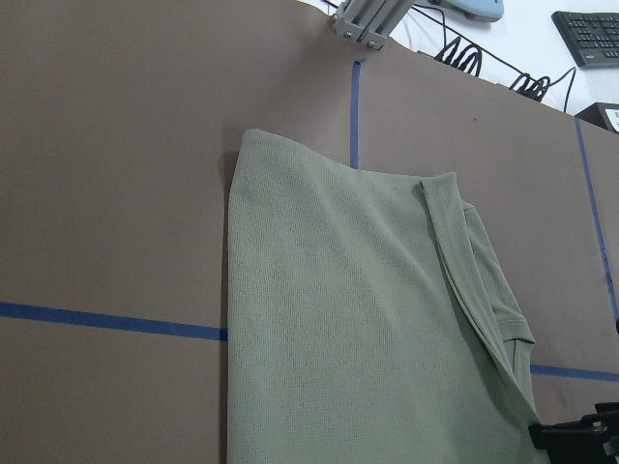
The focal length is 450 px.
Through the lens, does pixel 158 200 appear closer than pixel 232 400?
No

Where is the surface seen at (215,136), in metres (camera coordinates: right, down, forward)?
(-0.092, -0.095, 0.435)

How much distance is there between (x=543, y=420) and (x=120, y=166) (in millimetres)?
498

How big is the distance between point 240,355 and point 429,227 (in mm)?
258

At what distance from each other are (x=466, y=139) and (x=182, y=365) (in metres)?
0.450

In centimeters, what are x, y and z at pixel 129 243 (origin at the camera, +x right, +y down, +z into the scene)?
(-14.8, 0.7, 36.8)

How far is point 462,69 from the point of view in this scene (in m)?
0.732

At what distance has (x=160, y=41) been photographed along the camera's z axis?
0.445 m

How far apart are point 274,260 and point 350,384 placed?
131mm

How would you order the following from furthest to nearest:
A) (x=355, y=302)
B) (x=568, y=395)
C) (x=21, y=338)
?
(x=568, y=395) > (x=355, y=302) > (x=21, y=338)

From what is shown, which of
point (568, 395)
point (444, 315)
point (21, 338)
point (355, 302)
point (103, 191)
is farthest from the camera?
point (568, 395)

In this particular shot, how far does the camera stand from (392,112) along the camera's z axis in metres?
0.550

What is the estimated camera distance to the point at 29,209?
34.6cm

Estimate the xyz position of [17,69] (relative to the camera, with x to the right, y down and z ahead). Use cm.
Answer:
(-24.7, -14.0, 37.9)

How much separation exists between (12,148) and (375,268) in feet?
1.103

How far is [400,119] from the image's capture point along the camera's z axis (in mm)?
551

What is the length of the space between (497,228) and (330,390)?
30.8cm

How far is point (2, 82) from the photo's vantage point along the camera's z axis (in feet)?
1.213

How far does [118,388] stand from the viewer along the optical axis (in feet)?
1.084

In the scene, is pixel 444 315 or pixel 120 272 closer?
pixel 120 272

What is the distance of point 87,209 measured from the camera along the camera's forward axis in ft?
1.193

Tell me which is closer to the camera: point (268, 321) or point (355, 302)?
point (268, 321)

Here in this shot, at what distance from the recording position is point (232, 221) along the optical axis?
411 millimetres
